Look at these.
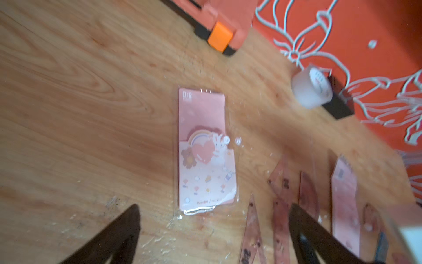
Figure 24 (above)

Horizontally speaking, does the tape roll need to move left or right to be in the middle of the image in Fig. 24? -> left
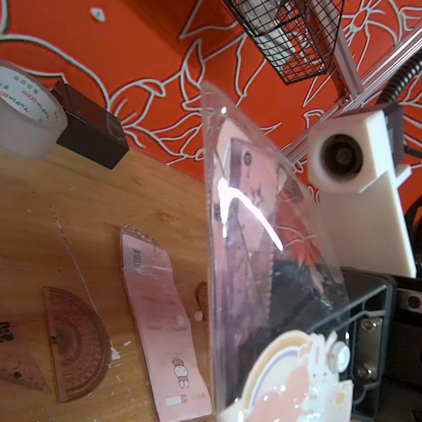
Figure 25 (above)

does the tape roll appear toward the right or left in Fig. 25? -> left
